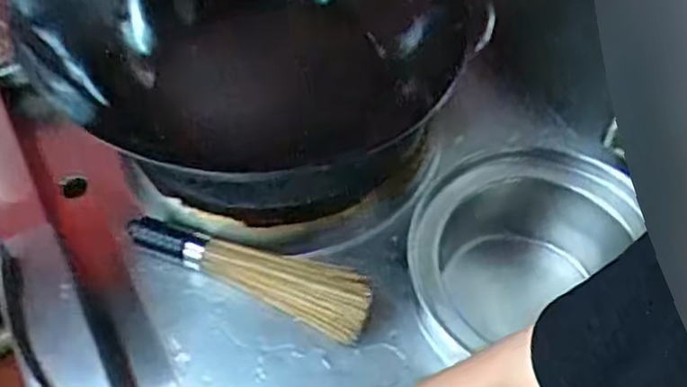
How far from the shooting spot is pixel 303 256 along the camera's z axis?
0.847m

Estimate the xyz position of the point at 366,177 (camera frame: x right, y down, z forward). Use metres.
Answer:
(0.027, -0.019, 0.822)

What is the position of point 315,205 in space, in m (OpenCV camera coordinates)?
(-0.034, 0.014, 0.824)

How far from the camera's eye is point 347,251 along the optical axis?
2.842ft

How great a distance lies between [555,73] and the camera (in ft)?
3.031

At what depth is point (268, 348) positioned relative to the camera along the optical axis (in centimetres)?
78.8

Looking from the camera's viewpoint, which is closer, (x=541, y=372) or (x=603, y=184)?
(x=541, y=372)

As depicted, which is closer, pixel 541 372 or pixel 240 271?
pixel 541 372

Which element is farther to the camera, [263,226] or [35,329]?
[263,226]

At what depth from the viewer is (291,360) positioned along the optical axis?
78.5cm

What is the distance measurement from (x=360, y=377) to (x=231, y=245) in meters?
0.217

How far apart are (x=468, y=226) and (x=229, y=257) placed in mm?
312

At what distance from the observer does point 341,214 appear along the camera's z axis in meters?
0.846

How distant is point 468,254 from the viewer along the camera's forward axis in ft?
3.090

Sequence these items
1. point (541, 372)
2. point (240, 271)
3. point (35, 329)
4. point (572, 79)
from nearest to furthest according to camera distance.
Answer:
point (541, 372), point (35, 329), point (240, 271), point (572, 79)

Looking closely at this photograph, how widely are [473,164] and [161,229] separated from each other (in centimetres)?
39.9

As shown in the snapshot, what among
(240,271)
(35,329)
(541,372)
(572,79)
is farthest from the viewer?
(572,79)

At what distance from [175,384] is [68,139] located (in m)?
0.454

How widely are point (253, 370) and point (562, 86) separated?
559mm

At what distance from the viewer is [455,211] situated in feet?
2.811

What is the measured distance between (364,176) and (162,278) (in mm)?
271

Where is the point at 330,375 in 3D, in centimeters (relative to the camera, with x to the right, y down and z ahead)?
(-1.5, 20.5, 77.6)

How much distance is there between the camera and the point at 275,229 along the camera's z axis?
83.4 centimetres
